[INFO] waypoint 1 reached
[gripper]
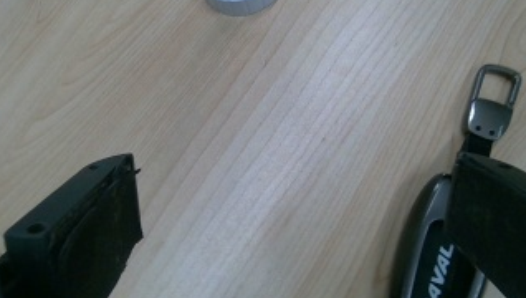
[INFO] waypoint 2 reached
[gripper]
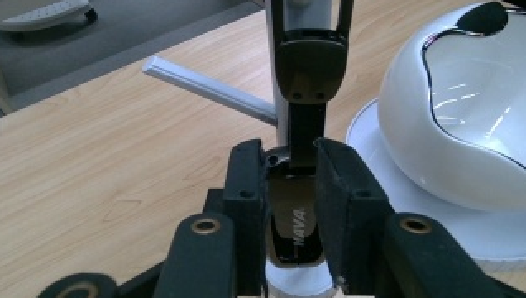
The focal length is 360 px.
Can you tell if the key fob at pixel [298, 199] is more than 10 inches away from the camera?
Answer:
nope
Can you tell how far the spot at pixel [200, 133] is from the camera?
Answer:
13.0 inches
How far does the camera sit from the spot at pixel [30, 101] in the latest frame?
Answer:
54.1 inches
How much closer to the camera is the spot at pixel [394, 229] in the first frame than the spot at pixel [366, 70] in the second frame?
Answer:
7.1 inches
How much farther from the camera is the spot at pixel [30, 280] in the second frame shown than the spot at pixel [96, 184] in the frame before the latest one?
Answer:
6.7 inches
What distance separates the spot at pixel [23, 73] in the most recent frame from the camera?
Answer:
59.1 inches
